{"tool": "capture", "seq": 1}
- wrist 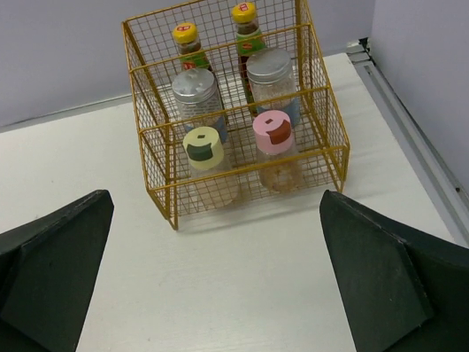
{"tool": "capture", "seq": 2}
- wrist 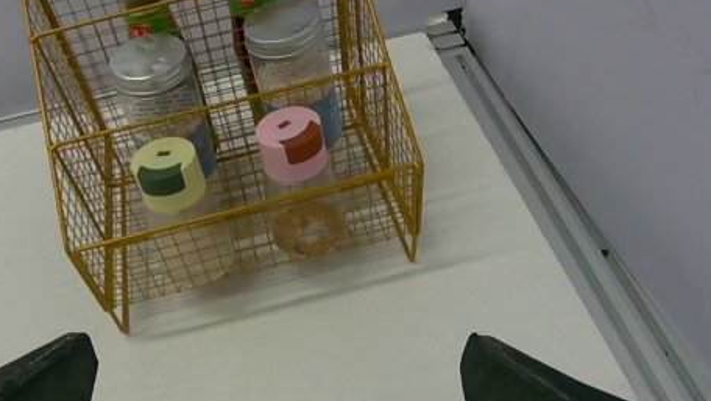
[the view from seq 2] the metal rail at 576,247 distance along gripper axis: 26.7 centimeters
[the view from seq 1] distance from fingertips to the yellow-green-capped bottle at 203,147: 27.7 centimeters
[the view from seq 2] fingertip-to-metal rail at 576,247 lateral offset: right: 25.4 centimeters
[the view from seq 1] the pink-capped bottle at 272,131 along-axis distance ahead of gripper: 20.4 centimeters
